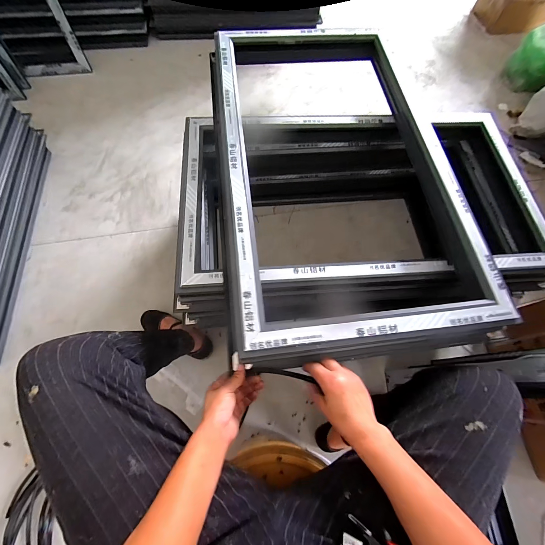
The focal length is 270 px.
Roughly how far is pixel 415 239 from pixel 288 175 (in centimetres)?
55.4

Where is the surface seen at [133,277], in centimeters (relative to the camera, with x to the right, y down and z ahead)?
(-50.7, 1.9, 99.5)

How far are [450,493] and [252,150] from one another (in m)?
0.832

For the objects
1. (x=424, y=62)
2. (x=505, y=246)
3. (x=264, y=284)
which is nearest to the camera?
(x=264, y=284)

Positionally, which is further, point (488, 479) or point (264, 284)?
point (264, 284)

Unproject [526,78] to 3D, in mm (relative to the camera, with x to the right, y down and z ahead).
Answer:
(1248, -953, 1333)

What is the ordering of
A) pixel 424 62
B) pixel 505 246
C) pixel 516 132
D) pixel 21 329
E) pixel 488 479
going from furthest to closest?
pixel 424 62, pixel 516 132, pixel 21 329, pixel 505 246, pixel 488 479

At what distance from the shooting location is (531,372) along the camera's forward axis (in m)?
0.500

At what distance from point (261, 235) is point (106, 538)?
90.3 cm

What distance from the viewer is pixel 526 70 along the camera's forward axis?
1329mm

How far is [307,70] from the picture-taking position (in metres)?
1.393

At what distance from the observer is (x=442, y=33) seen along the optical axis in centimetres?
154.4

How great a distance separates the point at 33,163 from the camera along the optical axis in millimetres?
1049

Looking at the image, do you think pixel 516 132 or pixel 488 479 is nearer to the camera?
pixel 488 479

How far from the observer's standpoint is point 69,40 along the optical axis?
125.5cm

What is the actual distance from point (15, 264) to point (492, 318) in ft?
4.412

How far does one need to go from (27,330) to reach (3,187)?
48.9 cm

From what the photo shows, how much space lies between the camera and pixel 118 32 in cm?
135.7

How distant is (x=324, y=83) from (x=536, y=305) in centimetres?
132.5

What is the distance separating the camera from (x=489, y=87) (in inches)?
55.75

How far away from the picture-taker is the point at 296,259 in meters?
1.044

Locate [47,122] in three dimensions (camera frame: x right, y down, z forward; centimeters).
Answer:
(-103.2, -69.1, 125.4)

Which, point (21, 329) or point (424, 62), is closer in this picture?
point (21, 329)
